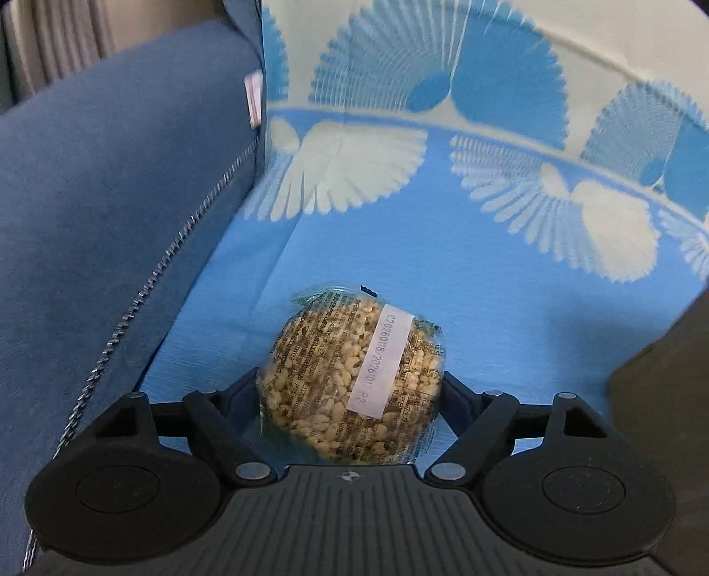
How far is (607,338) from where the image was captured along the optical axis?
190 mm

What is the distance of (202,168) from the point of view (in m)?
0.217

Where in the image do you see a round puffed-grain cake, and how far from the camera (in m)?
(352, 375), 0.120 m

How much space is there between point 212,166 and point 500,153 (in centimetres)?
27.8

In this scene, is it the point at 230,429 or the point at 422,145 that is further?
the point at 422,145

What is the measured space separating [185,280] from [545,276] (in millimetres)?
273

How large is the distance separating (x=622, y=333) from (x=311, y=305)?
23.2 cm

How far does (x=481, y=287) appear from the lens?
222 mm

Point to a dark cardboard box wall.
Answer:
(665, 377)

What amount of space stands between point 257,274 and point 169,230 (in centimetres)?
7.1

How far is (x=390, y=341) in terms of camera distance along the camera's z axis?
5.08 inches

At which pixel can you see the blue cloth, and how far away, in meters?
[443, 248], 0.246 meters

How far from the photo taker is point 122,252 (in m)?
0.154

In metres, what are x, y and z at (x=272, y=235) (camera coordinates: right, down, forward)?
(-0.064, -0.049, 0.258)

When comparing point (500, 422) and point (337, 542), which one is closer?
point (337, 542)

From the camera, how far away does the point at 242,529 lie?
41 millimetres

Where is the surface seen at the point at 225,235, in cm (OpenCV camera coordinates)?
(-10.8, -5.2, 26.6)

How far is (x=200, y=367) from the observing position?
18.5cm

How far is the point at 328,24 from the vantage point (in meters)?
0.244
